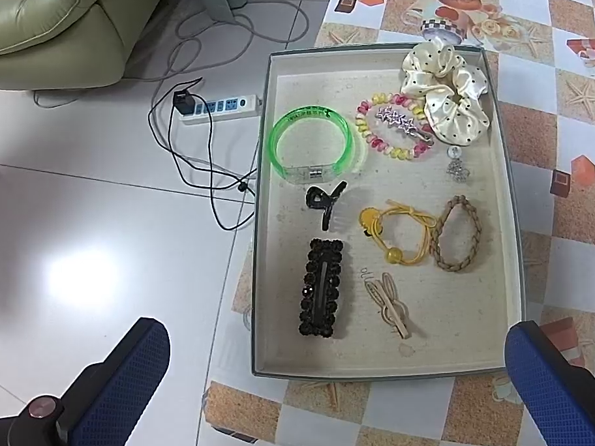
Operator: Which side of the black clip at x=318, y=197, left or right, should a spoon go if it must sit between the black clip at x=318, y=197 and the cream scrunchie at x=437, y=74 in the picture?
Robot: right
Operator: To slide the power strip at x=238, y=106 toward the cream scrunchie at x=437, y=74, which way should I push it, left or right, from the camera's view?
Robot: right
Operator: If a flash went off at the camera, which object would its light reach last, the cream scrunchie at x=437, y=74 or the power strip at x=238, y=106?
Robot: the power strip
